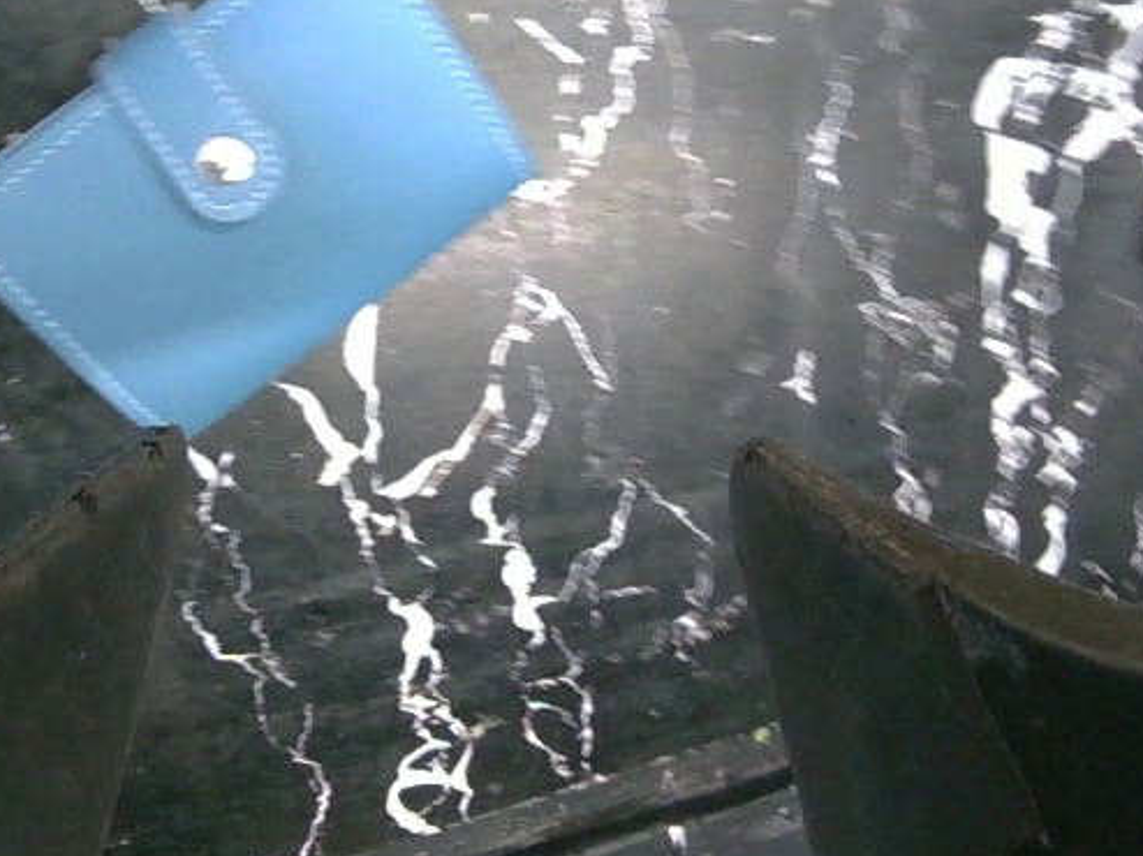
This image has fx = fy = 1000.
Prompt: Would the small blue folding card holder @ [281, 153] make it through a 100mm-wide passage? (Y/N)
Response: Y

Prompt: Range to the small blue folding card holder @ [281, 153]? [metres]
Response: 0.202m

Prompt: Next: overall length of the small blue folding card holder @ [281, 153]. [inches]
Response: 4.1in

